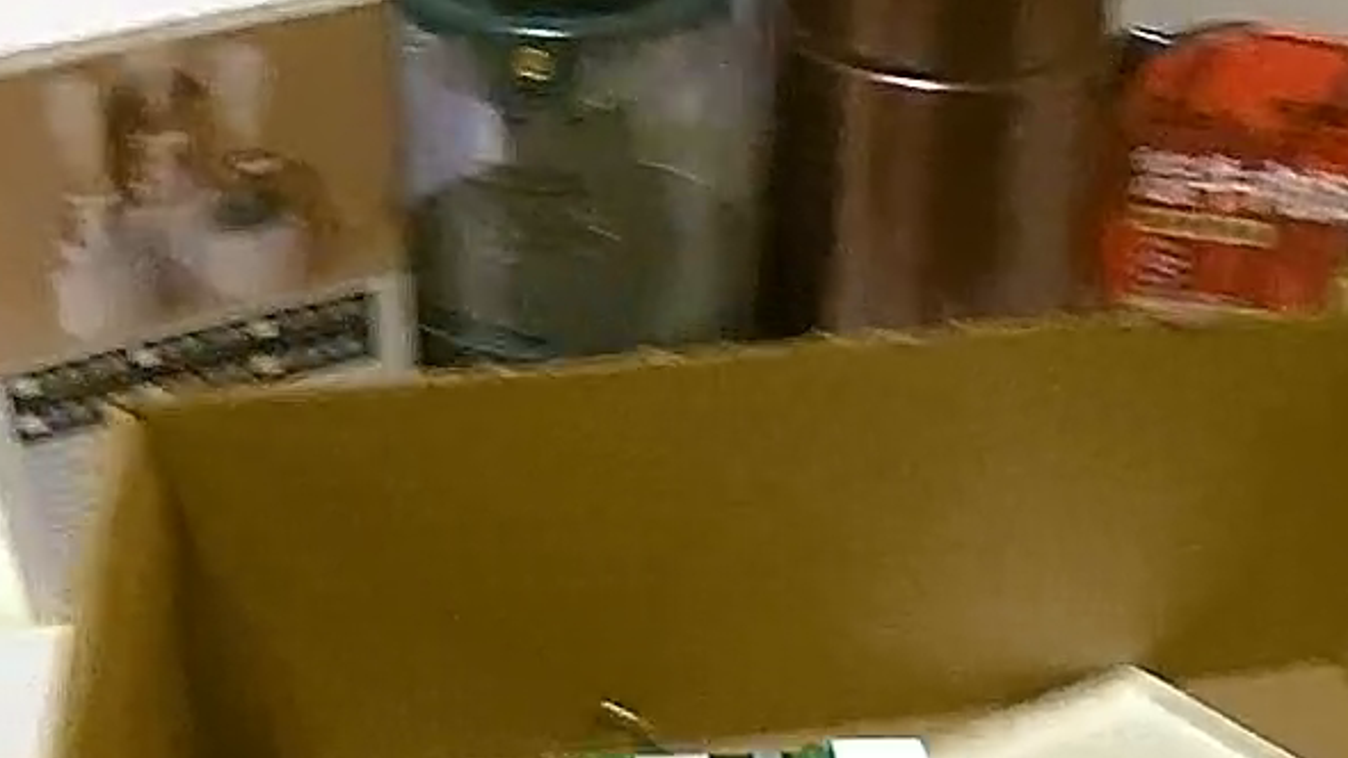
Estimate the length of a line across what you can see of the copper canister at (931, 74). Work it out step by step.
Actual size ≈ 10.3 cm
Edges: (778, 65), (1106, 85)
Size in the image = √((1106 - 778)² + (85 - 65)²) = 329 px
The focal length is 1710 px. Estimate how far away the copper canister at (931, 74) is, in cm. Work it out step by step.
Depth = focal length · actual size / size in the image = 1710 · 10.3 / 329 = 53.5 cm
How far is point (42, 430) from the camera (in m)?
0.446
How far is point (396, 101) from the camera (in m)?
0.447
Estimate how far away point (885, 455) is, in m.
0.410
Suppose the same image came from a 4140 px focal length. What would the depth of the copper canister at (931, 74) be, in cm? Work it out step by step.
Depth = focal length · actual size / size in the image = 4140 · 10.3 / 329 = 129.6 cm
